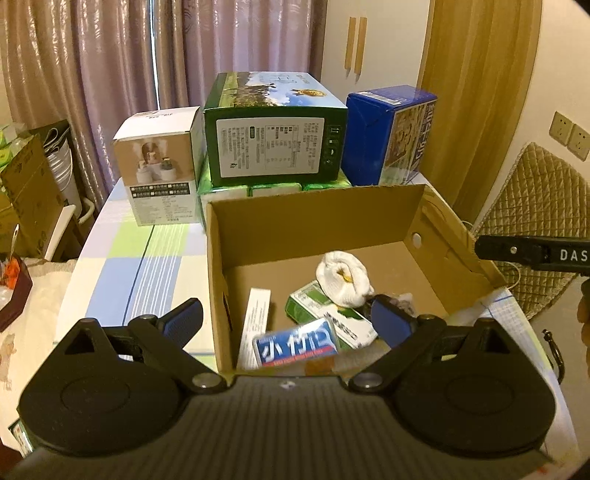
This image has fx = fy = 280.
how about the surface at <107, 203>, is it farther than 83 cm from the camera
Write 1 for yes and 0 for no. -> 0
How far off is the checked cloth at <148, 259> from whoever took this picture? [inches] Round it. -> 17 in, roughly.
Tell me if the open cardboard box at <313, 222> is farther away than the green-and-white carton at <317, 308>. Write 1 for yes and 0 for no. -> 1
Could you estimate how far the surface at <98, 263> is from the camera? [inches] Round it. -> I'd estimate 16 in.
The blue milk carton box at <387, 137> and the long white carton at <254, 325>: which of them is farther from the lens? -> I'd go with the blue milk carton box.
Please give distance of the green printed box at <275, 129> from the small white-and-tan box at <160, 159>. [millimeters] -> I'd say 187 mm.
